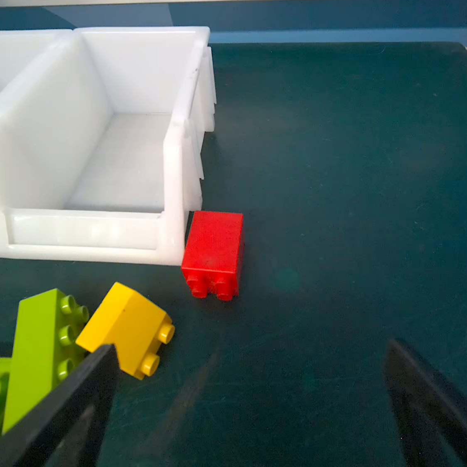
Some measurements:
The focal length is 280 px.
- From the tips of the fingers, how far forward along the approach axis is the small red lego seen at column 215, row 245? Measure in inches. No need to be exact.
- That'd be 3 inches.
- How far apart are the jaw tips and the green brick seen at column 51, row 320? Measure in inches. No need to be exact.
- 5 inches from the fingertips.
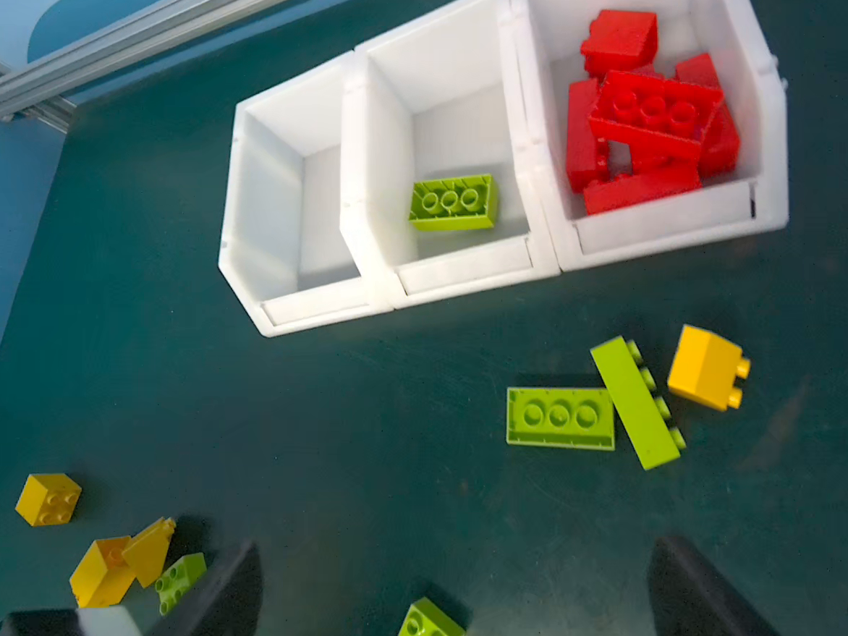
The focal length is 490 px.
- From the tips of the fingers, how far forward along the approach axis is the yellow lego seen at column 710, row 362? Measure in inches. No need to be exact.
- That'd be 6 inches.
